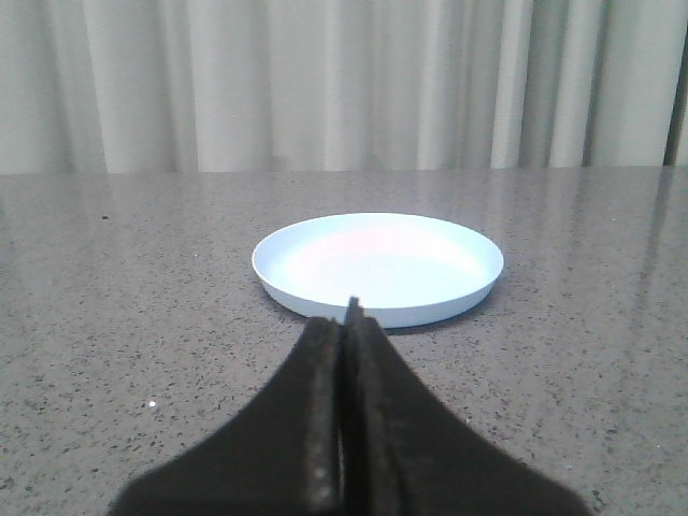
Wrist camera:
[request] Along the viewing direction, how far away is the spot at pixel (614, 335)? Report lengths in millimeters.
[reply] 313 millimeters.
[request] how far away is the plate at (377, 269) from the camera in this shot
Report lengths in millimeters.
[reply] It's 414 millimeters away.
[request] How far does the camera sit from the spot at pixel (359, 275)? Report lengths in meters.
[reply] About 0.400 meters.
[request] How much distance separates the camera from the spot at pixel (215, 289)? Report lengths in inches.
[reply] Around 15.1 inches.
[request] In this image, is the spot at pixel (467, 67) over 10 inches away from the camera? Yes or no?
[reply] yes
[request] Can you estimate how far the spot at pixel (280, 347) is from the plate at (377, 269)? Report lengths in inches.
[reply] I'd say 5.1 inches.
